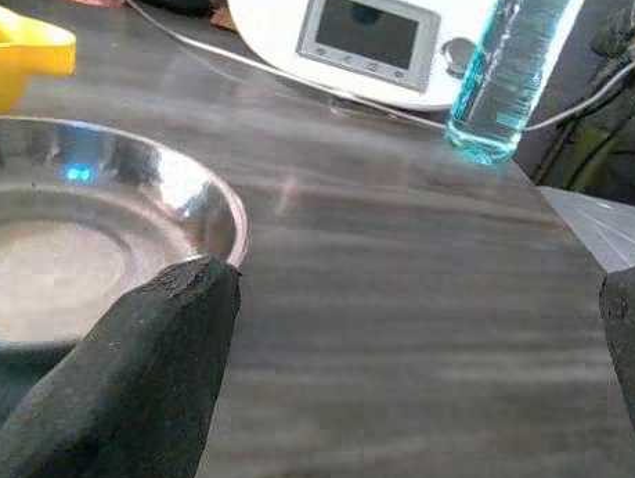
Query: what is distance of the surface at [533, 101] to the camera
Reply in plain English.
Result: Around 18.9 inches.
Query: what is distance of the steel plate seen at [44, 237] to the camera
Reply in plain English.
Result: Around 9.8 inches.
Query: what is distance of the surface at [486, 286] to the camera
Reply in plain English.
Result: Around 12.6 inches.
